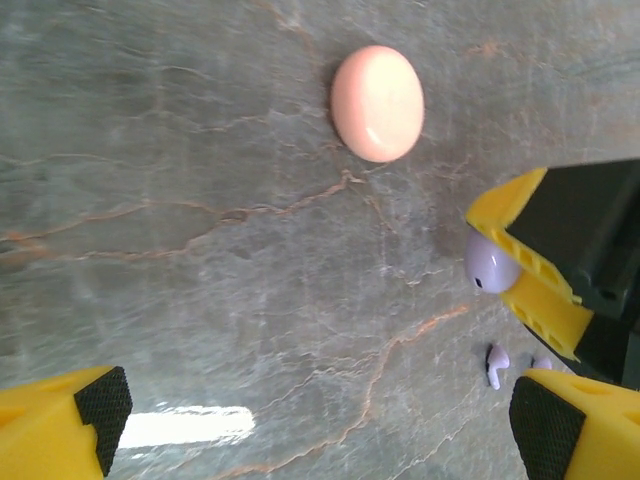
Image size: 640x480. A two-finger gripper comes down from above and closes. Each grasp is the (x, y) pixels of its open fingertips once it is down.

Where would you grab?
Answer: [[351, 26], [382, 184]]

